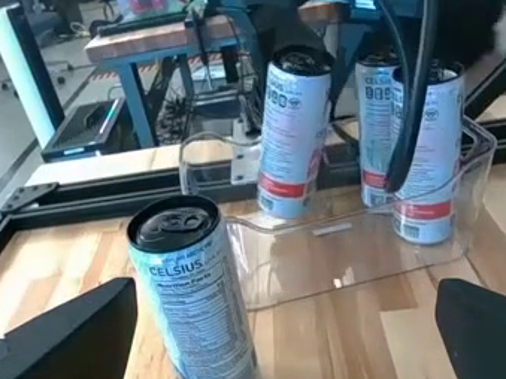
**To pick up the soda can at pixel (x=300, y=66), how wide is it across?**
0.05 m

